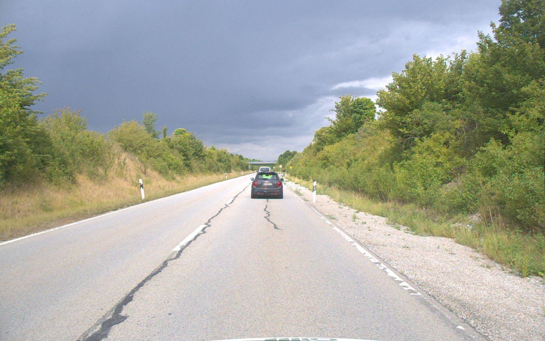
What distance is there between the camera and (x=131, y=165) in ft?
132

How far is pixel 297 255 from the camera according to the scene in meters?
8.30

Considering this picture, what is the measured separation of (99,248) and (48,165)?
1796 centimetres

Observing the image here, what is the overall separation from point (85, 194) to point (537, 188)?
20.1 metres

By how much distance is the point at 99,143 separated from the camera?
31.7m

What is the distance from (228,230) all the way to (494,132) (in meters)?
10.4

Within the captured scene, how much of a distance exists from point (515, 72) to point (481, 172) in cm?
359

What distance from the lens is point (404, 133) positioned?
2540 centimetres

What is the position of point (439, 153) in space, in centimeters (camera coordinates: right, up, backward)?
(689, 58, -1938)

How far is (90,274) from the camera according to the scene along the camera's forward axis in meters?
6.70

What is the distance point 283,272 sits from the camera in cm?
696

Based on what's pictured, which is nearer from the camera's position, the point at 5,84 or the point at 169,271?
the point at 169,271

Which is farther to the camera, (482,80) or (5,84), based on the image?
(5,84)

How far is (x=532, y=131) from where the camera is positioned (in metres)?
13.5

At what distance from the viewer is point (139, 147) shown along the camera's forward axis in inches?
1839

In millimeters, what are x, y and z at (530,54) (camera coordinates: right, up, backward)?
(8227, 3486, -14841)

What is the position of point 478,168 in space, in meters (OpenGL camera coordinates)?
(6.26, -0.02, -14.26)

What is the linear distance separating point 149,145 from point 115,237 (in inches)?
1554

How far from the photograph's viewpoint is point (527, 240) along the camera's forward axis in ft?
32.2

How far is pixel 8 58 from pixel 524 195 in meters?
21.4

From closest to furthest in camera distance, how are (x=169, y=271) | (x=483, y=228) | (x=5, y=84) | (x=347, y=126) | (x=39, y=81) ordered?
(x=169, y=271) → (x=483, y=228) → (x=5, y=84) → (x=39, y=81) → (x=347, y=126)

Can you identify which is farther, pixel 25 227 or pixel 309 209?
pixel 309 209

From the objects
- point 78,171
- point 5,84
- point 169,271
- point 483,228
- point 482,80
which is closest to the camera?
point 169,271
